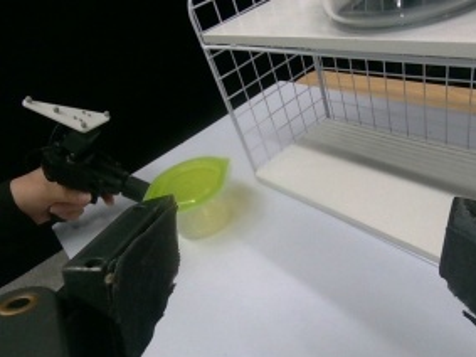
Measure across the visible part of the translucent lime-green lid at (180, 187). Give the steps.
Physical span ≈ 10.8 cm
Edge pixels: (145, 199), (228, 171)
Span in the image = √((228 - 145)² + (199 - 171)²) = 88 px
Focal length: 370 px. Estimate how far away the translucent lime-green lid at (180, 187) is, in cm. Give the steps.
Depth = focal length · physical span / span in the image = 370 · 10.8 / 88 = 45.4 cm
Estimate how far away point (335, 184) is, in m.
0.43
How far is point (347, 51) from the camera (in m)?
0.27
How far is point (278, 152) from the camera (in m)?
0.55
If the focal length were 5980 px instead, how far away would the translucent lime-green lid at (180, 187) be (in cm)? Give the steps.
Depth = focal length · physical span / span in the image = 5980 · 10.8 / 88 = 733.9 cm
